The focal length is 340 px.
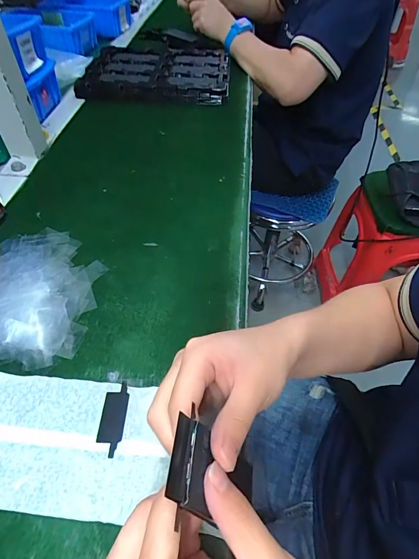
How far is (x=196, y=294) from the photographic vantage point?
1.104 feet

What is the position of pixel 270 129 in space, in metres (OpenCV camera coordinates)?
(0.145, -0.358, 0.804)

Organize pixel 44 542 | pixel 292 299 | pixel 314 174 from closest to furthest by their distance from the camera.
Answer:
1. pixel 44 542
2. pixel 314 174
3. pixel 292 299

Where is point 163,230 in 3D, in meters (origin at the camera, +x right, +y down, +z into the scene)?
(-0.053, -0.056, 0.385)

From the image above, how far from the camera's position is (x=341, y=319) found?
29.0cm

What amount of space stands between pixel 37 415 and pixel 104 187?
28.5cm

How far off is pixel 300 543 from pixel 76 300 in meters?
0.359

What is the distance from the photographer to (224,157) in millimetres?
492

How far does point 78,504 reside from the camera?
0.738 feet

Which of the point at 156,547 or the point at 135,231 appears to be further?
the point at 135,231

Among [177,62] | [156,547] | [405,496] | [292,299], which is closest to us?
[156,547]

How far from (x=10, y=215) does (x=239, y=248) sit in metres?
0.278

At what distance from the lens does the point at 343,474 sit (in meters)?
0.339

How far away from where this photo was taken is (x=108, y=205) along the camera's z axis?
41.0 cm

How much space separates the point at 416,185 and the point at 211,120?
0.637 m

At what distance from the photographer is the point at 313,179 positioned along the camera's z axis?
0.902 m

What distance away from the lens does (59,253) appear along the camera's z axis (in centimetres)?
36.7

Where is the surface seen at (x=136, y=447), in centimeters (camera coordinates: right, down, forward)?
(-5.3, 12.2, 24.6)

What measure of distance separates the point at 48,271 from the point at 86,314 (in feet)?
0.234

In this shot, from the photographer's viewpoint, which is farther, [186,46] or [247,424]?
[186,46]

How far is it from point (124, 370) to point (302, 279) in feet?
3.287

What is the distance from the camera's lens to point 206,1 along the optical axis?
0.692 m

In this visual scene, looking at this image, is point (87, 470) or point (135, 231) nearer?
point (87, 470)
